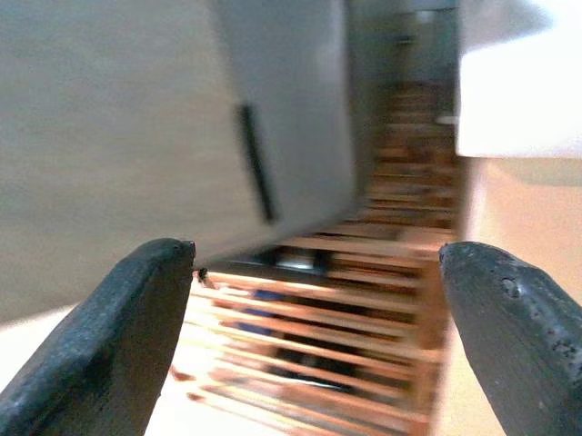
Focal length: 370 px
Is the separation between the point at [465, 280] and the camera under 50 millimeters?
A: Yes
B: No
B
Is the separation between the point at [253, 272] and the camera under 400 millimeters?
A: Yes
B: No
B
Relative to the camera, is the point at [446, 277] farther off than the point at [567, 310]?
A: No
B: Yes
B
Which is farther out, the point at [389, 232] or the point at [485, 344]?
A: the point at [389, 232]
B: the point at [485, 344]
A
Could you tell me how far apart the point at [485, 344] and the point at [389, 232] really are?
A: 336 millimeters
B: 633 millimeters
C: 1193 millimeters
A
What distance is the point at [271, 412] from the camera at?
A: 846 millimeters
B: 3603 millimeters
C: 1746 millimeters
A
